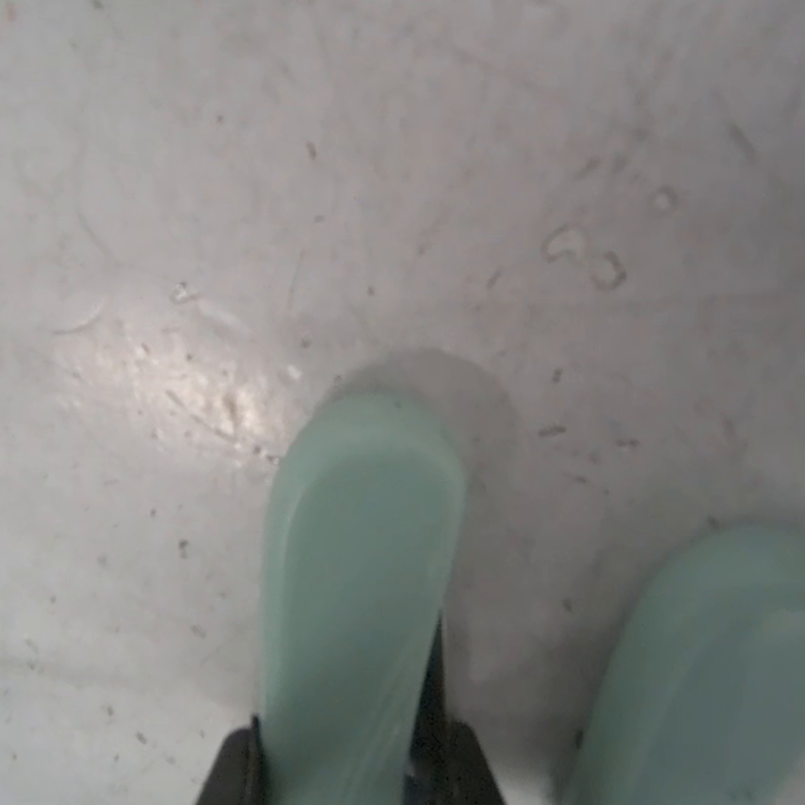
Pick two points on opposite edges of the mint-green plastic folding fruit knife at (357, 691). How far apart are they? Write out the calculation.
Real size: about 1.9 cm
Edge pixels: (259, 680), (419, 699)
Size in pixels = sqrt((419 - 259)^2 + (699 - 680)^2) = 161 px
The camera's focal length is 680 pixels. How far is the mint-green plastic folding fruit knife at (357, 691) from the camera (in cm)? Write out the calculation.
Distance = focal length * real size / size in pixels = 680 * 1.9 / 161 = 8.0 cm
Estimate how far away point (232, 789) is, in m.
0.08
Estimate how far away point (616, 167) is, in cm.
6.6
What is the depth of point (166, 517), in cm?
9.2
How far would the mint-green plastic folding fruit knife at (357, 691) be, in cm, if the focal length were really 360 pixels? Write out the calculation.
Distance = focal length * real size / size in pixels = 360 * 1.9 / 161 = 4.2 cm
